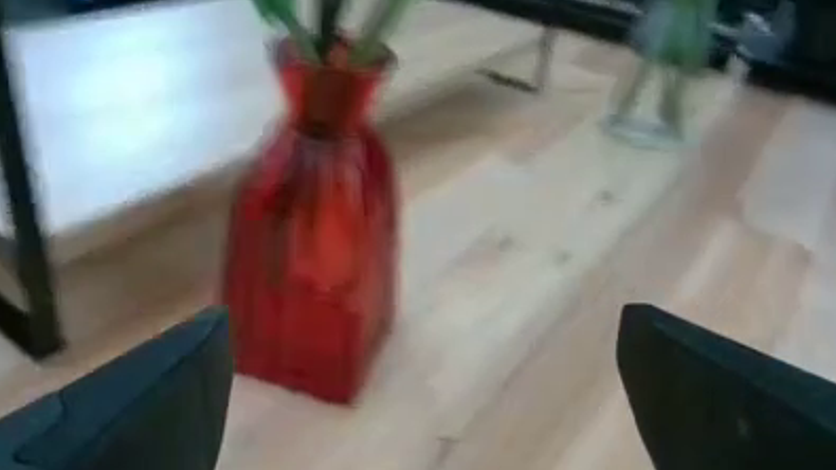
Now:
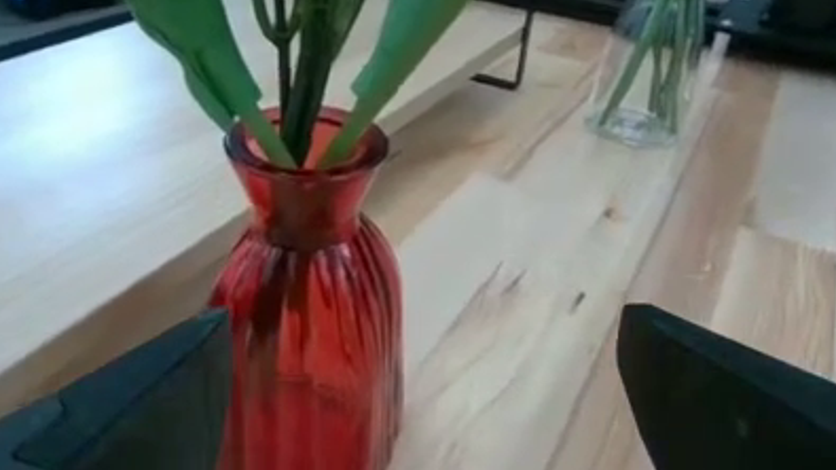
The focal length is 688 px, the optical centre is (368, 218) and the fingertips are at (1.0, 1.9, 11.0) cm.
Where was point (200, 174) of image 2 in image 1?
[238, 116]
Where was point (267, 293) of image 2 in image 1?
[288, 180]
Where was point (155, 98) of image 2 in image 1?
[203, 60]
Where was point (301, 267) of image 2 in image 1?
[318, 158]
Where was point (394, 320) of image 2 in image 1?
[395, 233]
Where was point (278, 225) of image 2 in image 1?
[304, 118]
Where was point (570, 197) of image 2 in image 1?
[572, 181]
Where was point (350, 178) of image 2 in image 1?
[366, 78]
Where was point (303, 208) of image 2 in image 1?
[326, 103]
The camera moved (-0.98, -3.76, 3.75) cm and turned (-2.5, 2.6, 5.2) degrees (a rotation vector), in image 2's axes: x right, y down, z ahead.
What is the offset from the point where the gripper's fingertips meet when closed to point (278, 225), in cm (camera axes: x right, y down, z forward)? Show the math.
Same point in image 1: (304, 118)
Lens distortion: small
With the camera's turn undone = (304, 118) rotated by (2.5, -2.6, -5.2) degrees = (262, 94)
Parallax in y = 94 - 225 = -131 px
Pixels from centre = 94 - 218 = -124 px
Depth = (focal length * move down - pixels from centre * move ahead) / parallax = (688 * (-3.76) - (-124) * 3.75) / (-131) = (-2586.88 - (-465)) / (-131) = -2121.88 / (-131) = 16.2 cm
Right of the camera = (x - centre x) * depth / focal length = (278 - 368) * 16.2 / 688 = -2.1 cm
Down from the camera = (y - centre y) * depth / focal length = (225 - 218) * 16.2 / 688 = 0.2 cm
From the fingertips = (right, down, depth) - fingertips = (-2.1, 0.2, 16.2) - (1.0, 1.9, 11.0) = (-3.1, -1.7, 5.2) cm
Between the fingers? no
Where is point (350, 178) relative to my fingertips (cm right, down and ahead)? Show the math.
Same point in image 1: (366, 78)
Lens distortion: small
With the camera's turn undone = (366, 78) rotated by (2.5, -2.6, -5.2) degrees = (320, 48)
Parallax in y = 48 - 178 = -130 px
Pixels from centre = 48 - 218 = -170 px
Depth = (focal length * move down - pixels from centre * move ahead) / parallax = (688 * (-3.76) - (-170) * 3.75) / (-130) = (-2586.88 - (-637.5)) / (-130) = -1949.38 / (-130) = 15.0 cm
Right of the camera = (x - centre x) * depth / focal length = (350 - 368) * 15.0 / 688 = -0.4 cm
Down from the camera = (y - centre y) * depth / focal length = (178 - 218) * 15.0 / 688 = -0.9 cm
From the fingertips = (right, down, depth) - fingertips = (-0.4, -0.9, 15.0) - (1.0, 1.9, 11.0) = (-1.4, -2.8, 4.0) cm
Between the fingers? no
